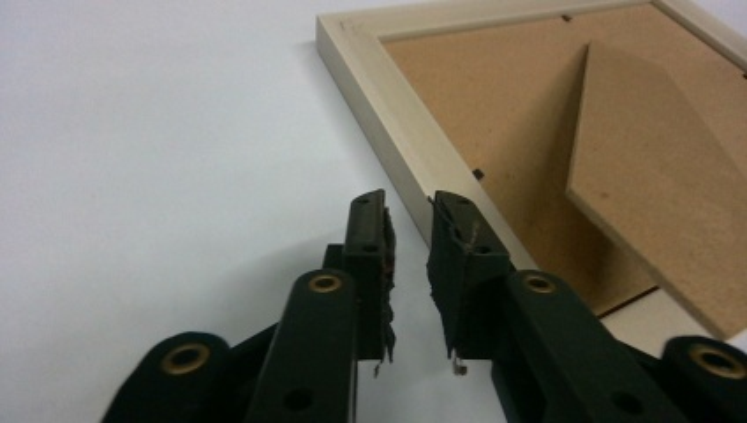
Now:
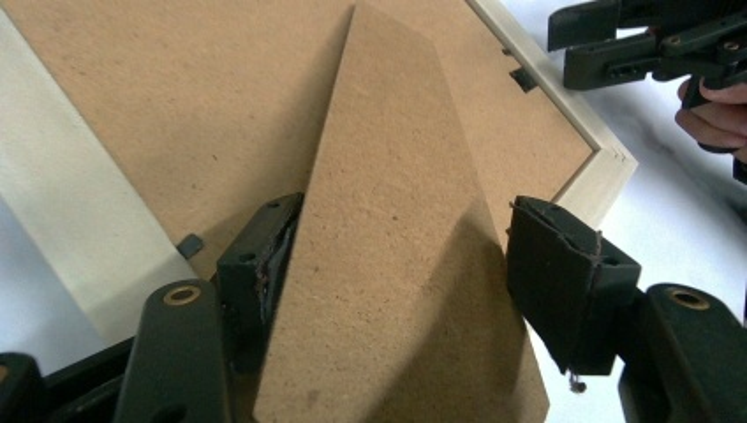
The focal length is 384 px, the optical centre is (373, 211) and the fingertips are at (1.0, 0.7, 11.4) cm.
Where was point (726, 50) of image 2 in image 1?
out of view
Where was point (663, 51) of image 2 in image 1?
out of view
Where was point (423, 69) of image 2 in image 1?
[661, 90]
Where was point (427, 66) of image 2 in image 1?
[664, 88]
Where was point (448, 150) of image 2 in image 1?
[701, 150]
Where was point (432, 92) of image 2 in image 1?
[673, 107]
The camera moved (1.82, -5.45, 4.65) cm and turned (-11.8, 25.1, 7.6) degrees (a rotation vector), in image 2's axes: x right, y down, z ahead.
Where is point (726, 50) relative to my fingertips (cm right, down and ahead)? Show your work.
Same point in image 1: out of view, so can't triangulate
Depth by eye ≈ 18.1 cm
Right of the camera ≈ 16.8 cm
Down from the camera ≈ -7.7 cm
Offset = (right, down, depth) - fingertips = (16.8, -7.7, 18.1) - (1.0, 0.7, 11.4) = (15.8, -8.4, 6.7) cm
Is that point where the fingertips would close? no
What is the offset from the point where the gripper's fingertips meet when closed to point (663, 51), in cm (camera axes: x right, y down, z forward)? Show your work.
Same point in image 1: out of view, so can't triangulate
Depth by eye ≈ 19.5 cm
Right of the camera ≈ 14.9 cm
Down from the camera ≈ -8.2 cm
Offset = (right, down, depth) - fingertips = (14.9, -8.2, 19.5) - (1.0, 0.7, 11.4) = (13.9, -8.9, 8.1) cm
Is that point where the fingertips would close? no
